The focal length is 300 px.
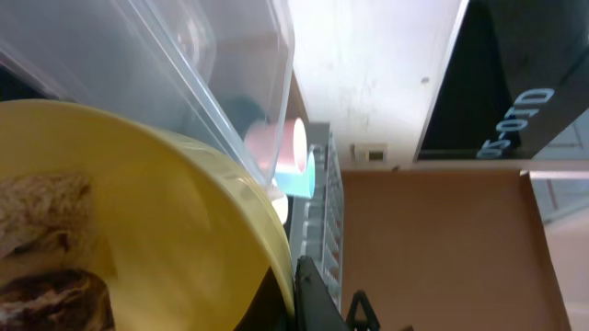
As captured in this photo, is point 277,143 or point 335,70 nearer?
point 277,143

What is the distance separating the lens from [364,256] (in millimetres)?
1156

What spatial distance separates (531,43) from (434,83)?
0.218 meters

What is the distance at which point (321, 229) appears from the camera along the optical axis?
23.75 inches

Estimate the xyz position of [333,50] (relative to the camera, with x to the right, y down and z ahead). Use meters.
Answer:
(0.091, -0.277, 0.708)

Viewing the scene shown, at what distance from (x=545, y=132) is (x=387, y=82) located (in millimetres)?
634

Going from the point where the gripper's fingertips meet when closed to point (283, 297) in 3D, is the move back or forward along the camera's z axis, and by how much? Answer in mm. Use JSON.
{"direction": "back", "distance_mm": 28}

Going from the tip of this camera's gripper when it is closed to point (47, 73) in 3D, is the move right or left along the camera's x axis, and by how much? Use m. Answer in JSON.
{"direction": "left", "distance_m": 0.139}

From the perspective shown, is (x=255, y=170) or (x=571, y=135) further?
(x=571, y=135)

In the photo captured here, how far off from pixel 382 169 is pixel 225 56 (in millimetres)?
1037

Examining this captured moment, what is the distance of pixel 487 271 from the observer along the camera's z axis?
1.041 metres

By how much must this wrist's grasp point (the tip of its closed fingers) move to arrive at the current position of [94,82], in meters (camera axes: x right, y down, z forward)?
(-0.132, -0.090, 0.101)

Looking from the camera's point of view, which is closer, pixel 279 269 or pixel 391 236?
pixel 279 269

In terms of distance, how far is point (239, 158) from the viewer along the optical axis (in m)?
0.199

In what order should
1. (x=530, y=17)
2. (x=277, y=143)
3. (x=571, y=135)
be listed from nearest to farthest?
1. (x=277, y=143)
2. (x=530, y=17)
3. (x=571, y=135)

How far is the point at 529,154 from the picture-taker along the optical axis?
3.655 feet

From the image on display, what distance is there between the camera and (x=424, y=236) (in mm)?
1136

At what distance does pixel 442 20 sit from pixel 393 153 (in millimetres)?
583

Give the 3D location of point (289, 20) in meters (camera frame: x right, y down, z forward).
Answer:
(-0.006, -0.152, 0.310)

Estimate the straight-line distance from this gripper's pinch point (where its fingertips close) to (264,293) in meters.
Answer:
0.028

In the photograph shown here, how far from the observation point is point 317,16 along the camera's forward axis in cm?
63.0

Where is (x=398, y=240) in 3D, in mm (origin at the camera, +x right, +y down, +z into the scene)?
(400, 286, 1152)

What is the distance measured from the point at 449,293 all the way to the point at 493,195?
0.414 metres

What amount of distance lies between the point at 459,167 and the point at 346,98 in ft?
2.137

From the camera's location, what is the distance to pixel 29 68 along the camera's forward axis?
0.518 ft

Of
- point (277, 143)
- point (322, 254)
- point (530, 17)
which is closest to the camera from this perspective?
point (277, 143)

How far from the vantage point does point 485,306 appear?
100.2cm
